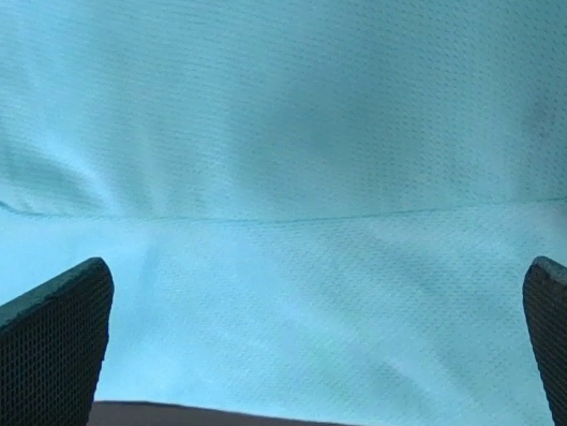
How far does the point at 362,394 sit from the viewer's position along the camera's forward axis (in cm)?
21.9

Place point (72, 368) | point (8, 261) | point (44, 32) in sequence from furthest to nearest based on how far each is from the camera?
point (8, 261) > point (44, 32) > point (72, 368)

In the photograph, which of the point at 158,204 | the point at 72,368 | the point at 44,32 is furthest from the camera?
the point at 158,204

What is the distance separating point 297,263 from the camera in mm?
198

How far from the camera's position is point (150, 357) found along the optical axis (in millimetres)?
250

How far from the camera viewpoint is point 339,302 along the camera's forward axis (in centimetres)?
20.1

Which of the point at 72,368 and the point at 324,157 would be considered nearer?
the point at 72,368

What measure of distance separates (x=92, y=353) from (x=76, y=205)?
8.9 cm

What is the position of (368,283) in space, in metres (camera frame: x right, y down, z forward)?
(0.024, 0.019, 0.193)

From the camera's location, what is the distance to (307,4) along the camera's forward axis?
6.00 inches

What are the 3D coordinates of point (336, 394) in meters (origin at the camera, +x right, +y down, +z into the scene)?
(0.017, 0.058, 0.224)

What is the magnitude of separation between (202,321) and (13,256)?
7.2 centimetres

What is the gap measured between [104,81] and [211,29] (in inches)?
1.51

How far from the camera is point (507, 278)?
0.174m

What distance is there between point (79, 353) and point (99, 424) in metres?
0.169

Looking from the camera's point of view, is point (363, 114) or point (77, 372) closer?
point (77, 372)

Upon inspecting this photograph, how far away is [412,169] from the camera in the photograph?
0.546ft

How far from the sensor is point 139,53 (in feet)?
0.581

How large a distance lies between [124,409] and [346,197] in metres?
0.145

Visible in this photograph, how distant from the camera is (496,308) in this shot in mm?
181

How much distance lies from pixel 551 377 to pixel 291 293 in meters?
0.092

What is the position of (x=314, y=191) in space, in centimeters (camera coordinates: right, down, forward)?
(0.9, -0.6, 18.1)

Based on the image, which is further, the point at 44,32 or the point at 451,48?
the point at 44,32
